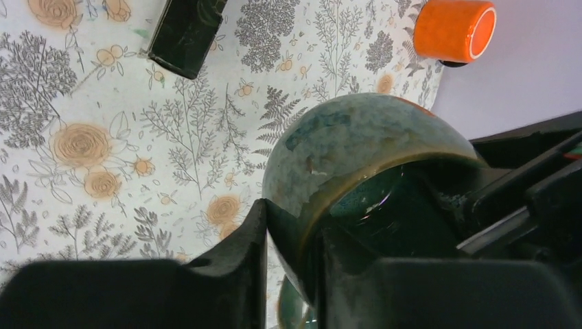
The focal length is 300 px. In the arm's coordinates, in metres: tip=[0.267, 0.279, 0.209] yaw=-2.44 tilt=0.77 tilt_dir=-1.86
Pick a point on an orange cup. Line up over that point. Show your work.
Orange cup: at (455, 23)
Spot straight below the gripper: (166, 113)
Error right in the image ≈ 0.396 m
Error up in the image ≈ 0.071 m
Image right, in the arm's axes = (cos(yaw), sin(yaw)) = (cos(-2.44), sin(-2.44)) = (-0.764, -0.645)
Image up, in the arm's axes = (-sin(yaw), cos(yaw)) = (0.645, -0.764)
Move = error right · image right + error up · image up = 0.396 · (-0.764, -0.645) + 0.071 · (0.645, -0.764) = (-0.257, -0.310) m
Target = tip + move = (0.267, 0.279) + (-0.257, -0.310) = (0.010, -0.031) m
Distance to move = √((-0.257)² + (-0.310)²) = 0.403 m
Lined up before the move (within 0.02 m)? 0.403 ≥ 0.02, so no
